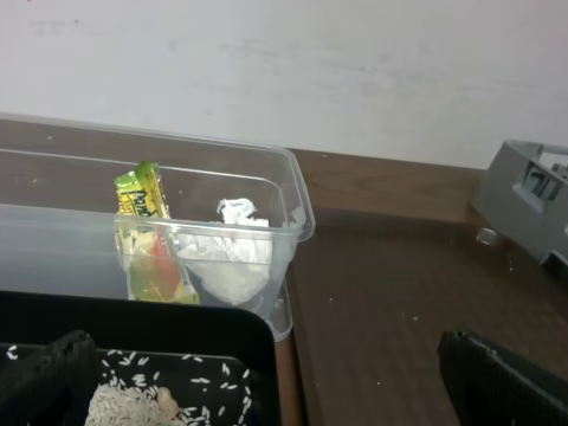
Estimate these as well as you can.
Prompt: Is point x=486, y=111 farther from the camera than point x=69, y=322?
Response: yes

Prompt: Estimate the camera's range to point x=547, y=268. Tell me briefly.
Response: The depth of point x=547, y=268 is 17 in.

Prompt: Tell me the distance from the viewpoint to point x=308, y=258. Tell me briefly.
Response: Point x=308, y=258 sits 15 in from the camera.

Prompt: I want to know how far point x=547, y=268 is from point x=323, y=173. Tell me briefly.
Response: The direct distance between point x=547, y=268 and point x=323, y=173 works out to 12 in.

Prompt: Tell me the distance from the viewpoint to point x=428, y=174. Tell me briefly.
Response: The camera sees point x=428, y=174 at a depth of 25 in.

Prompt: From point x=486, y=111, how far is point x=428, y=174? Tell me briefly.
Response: Point x=486, y=111 and point x=428, y=174 sit about 6 in from each other.

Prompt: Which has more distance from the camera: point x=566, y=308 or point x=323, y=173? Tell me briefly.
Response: In this photo, of point x=323, y=173 and point x=566, y=308, the more distant one is point x=323, y=173.

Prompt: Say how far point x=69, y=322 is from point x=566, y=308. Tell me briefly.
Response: The direct distance between point x=69, y=322 and point x=566, y=308 works out to 18 in.

